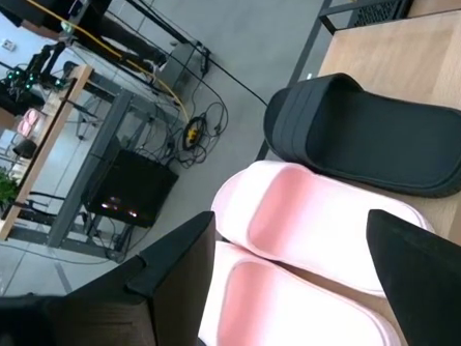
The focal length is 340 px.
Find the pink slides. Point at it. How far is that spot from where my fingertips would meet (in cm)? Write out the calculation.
Where the fingertips would meet: pixel (288, 221), depth ~ 11.0 cm
Pink slides: pixel (318, 222), depth ~ 29.9 cm
Ahead = object depth - fingertip depth = 29.9 - 11.0 = 18.9 cm
Right of the fingertips ~ 4.4 cm
Down from the fingertips ~ 3.4 cm
Straight-line distance = sqrt(ahead**2 + right**2 + down**2) = sqrt(18.9**2 + 4.4**2 + 3.4**2) = 19.7 cm
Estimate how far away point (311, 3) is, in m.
2.21
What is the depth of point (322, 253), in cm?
28.4
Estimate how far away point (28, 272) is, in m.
3.77
